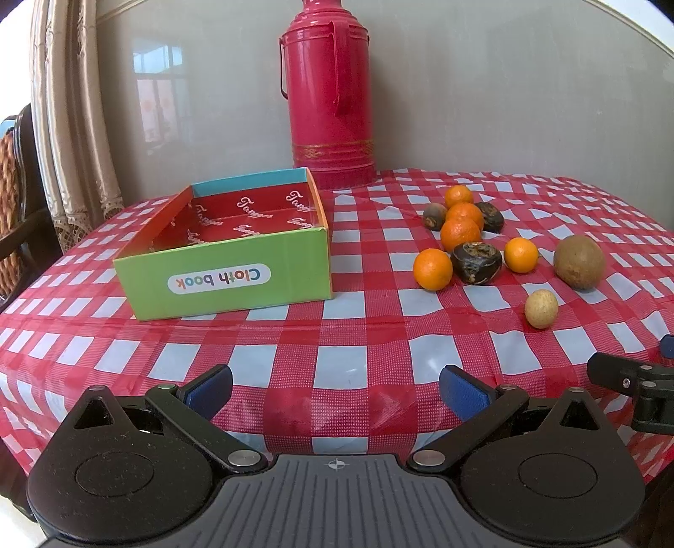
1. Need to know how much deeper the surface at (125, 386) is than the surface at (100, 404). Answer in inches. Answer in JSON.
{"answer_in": 3.8}
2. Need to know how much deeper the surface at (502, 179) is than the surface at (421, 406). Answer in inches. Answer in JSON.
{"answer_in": 15.1}
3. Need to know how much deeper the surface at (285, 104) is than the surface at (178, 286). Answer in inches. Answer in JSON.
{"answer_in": 13.6}
